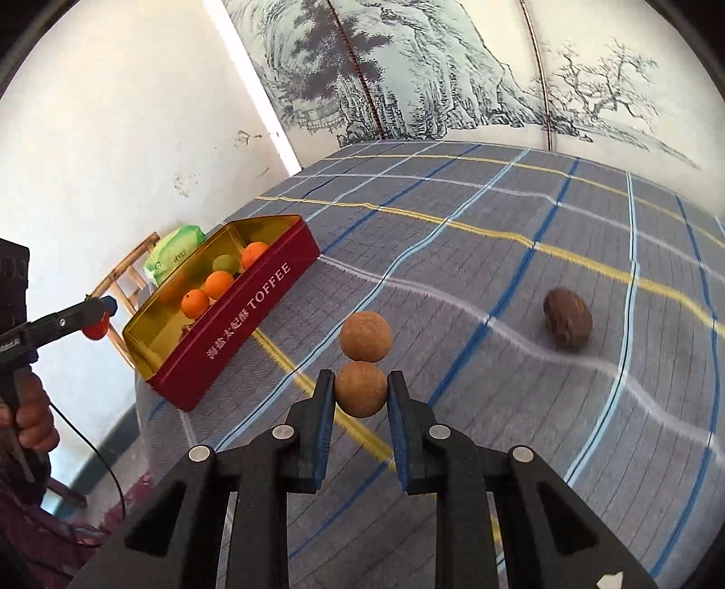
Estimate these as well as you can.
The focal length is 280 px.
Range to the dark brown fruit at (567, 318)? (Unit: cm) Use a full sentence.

The depth of the dark brown fruit at (567, 318) is 14 cm.

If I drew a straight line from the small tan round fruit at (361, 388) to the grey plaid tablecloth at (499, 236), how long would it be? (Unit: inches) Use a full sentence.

Measured in 3D, the distance from the small tan round fruit at (361, 388) to the grey plaid tablecloth at (499, 236) is 9 in.

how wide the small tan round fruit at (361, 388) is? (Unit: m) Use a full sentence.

A grasp on the small tan round fruit at (361, 388) requires a jaw opening of about 0.02 m.

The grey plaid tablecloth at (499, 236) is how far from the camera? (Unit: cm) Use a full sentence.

The grey plaid tablecloth at (499, 236) sits 25 cm from the camera.

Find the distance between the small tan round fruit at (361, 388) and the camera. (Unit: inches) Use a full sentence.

In this image, the depth of the small tan round fruit at (361, 388) is roughly 4 in.

